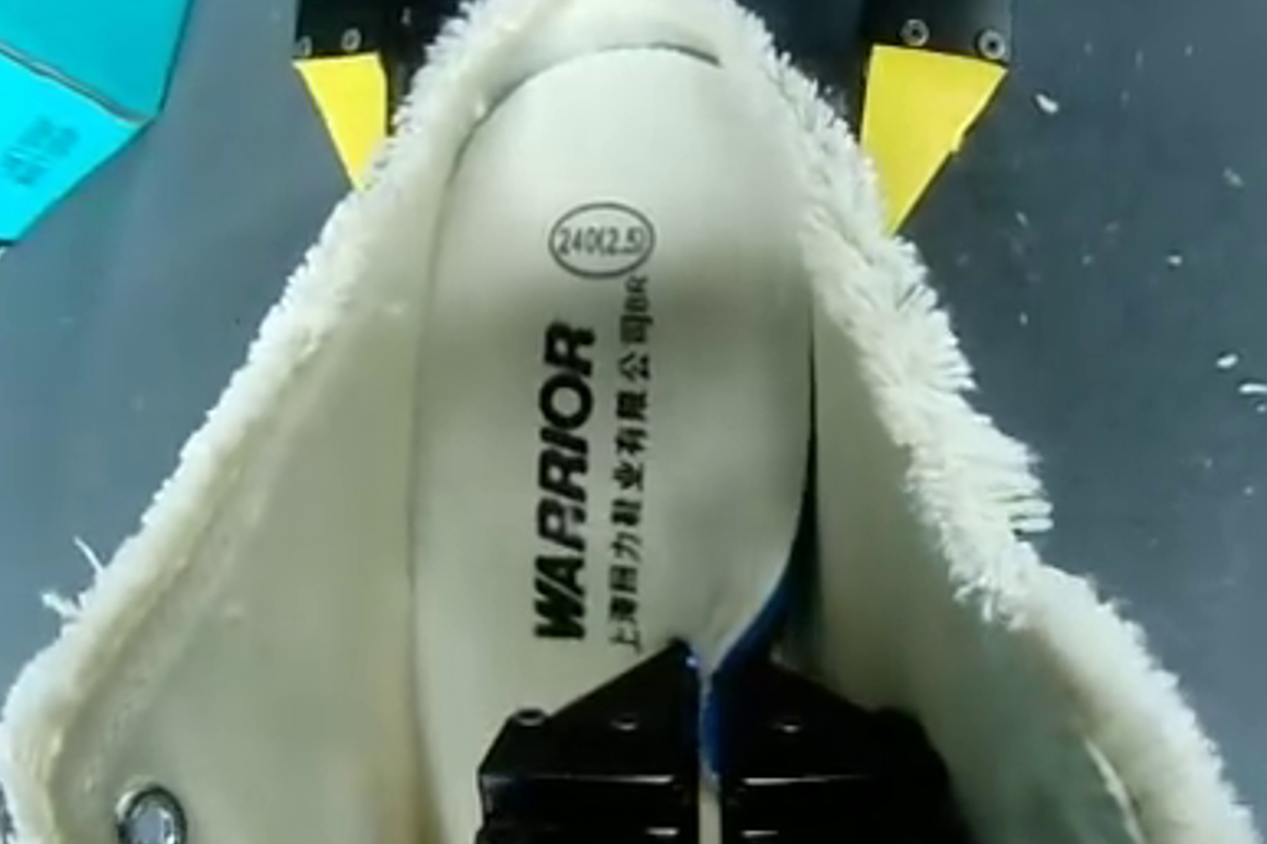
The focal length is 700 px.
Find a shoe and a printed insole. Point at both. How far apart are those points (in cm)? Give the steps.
Shoe: pixel (602, 385), depth ≈ 10.0 cm
Printed insole: pixel (615, 320), depth ≈ 10.0 cm
Gap across the image ≈ 1.0 cm
Depth gap = 10.0 − 10.0 = 0.0 cm
Total distance = √(gap across the image² + depth gap²) = √(1.0² + 0.0²) = 1.0 cm
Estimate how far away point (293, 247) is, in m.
0.15
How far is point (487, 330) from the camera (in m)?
0.10
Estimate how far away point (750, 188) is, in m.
0.10
